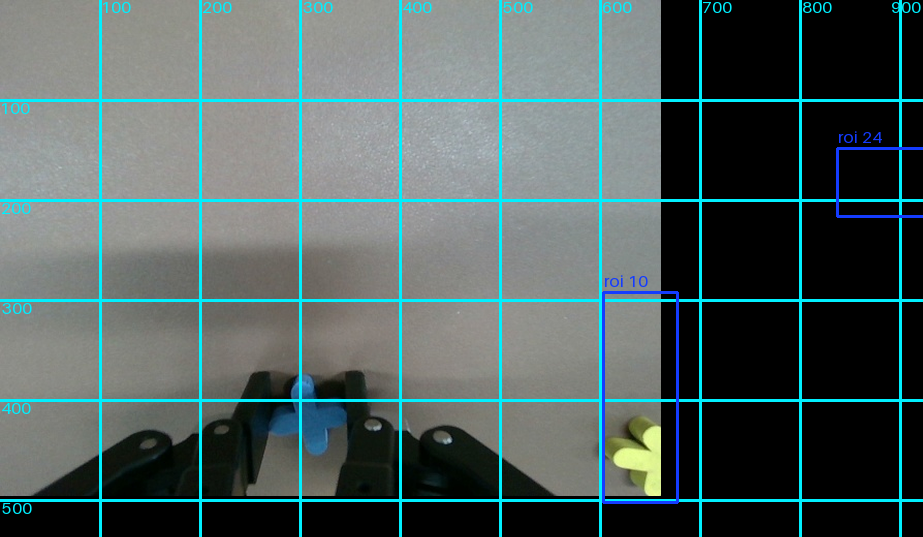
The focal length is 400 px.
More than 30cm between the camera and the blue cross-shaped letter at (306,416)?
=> no
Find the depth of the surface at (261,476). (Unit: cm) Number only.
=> 15.9
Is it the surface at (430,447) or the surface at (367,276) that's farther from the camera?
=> surface at (367,276)
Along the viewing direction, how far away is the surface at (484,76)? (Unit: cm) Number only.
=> 14.3
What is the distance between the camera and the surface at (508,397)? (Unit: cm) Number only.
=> 15.4
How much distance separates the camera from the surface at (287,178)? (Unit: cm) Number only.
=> 14.8
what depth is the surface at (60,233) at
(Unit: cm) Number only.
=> 15.2
